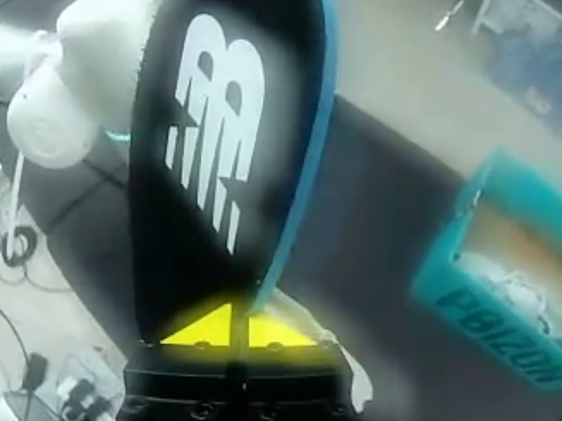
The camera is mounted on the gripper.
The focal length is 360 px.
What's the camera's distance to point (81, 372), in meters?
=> 1.042 m.
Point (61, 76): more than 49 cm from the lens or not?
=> no
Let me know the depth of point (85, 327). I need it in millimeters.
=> Close to 1226 mm.
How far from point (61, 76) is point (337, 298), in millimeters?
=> They're about 528 mm apart.
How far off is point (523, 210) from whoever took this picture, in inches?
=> Its depth is about 25.6 in.
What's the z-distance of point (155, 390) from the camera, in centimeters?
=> About 7.9 cm.
